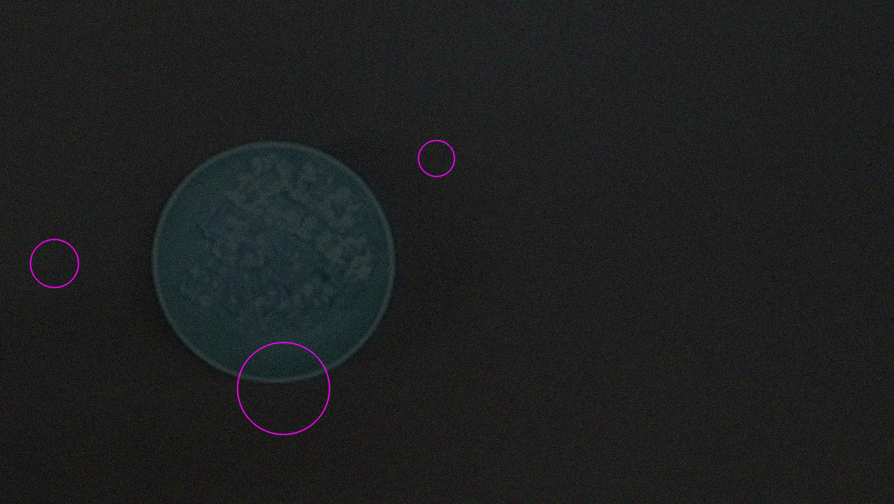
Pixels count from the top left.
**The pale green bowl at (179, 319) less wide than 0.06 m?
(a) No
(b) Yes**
a

